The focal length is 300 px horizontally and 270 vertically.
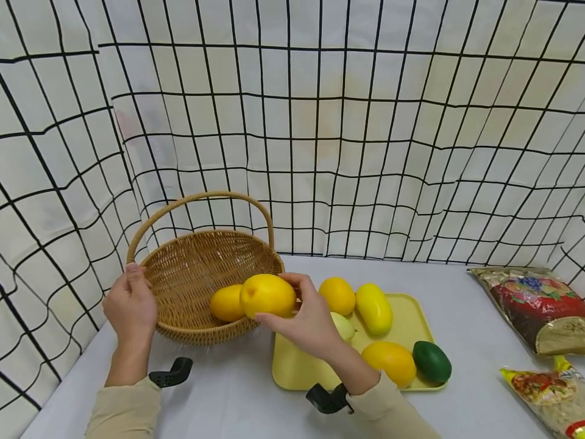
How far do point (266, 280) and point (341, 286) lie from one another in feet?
0.730

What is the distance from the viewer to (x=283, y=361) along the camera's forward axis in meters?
0.519

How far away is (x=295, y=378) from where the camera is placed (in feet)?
1.618

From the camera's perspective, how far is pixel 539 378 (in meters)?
0.458

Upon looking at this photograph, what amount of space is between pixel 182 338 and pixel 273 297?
0.560 feet

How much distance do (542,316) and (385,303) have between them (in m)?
0.325

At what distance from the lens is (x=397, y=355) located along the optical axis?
1.567 feet

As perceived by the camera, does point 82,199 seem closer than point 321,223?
Yes

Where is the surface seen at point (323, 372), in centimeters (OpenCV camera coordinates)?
(5.4, 29.0, 50.3)

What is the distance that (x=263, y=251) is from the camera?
24.80 inches

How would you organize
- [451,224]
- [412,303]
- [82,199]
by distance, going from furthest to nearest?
1. [451,224]
2. [412,303]
3. [82,199]

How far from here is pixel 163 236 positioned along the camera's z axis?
0.757 metres

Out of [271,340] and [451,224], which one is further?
[451,224]

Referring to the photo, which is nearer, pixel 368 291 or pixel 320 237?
pixel 368 291

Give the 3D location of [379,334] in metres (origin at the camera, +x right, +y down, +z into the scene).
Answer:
(0.168, 0.247, 0.565)

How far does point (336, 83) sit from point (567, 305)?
68.5cm

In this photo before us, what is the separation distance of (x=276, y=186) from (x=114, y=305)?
0.389 meters

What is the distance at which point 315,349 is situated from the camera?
1.234 ft

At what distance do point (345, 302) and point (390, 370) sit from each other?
0.158 m

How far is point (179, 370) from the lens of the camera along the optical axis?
44.0 centimetres

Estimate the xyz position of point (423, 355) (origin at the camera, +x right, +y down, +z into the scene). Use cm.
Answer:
(22.6, 26.1, 49.7)

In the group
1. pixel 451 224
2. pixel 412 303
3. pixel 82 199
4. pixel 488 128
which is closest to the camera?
pixel 82 199

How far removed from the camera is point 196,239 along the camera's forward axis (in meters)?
0.662
